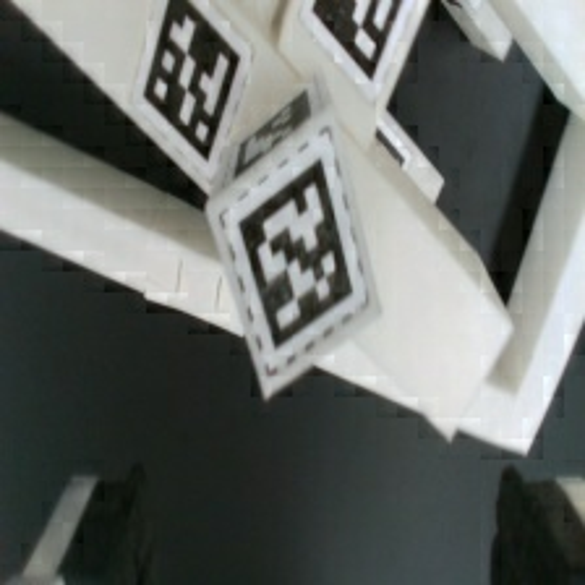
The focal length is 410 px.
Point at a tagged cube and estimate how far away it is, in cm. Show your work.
Location: (288, 233)
Edge pixels: (225, 261), (357, 220)
Apparent size = √((357 − 225)² + (261 − 220)²) = 138 px
Real size ≈ 3.0 cm
Distance = focal length × real size ÷ apparent size = 410 × 3.0 ÷ 138 = 8.9 cm
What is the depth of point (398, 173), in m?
0.137
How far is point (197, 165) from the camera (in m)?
0.120
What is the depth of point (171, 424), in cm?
26.8
